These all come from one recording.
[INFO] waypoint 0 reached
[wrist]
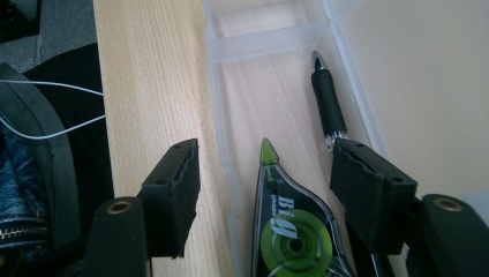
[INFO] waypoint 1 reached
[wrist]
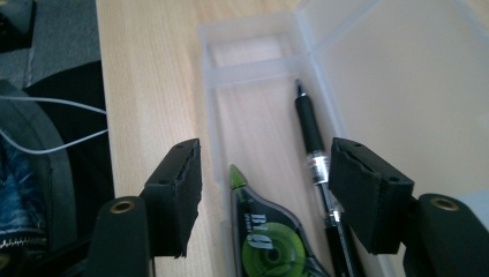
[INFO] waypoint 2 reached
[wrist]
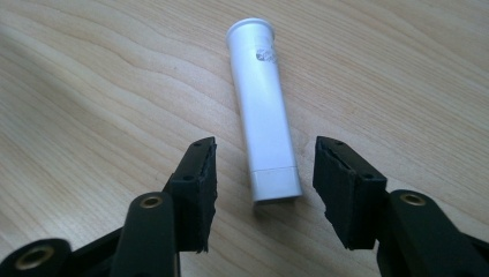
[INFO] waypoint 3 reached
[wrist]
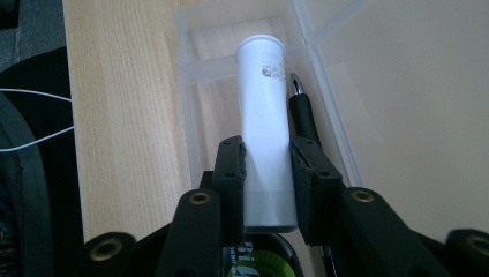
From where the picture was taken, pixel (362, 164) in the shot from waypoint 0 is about 8 cm away.
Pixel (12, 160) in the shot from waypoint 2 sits 12 cm from the camera.
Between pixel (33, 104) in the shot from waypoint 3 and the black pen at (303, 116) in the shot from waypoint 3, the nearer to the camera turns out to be the black pen at (303, 116) in the shot from waypoint 3.
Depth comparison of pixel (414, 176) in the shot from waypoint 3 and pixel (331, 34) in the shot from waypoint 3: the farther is pixel (331, 34) in the shot from waypoint 3.
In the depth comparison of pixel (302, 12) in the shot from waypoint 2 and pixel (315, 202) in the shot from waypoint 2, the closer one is pixel (315, 202) in the shot from waypoint 2.
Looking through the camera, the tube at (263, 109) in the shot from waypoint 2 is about 11 cm away.
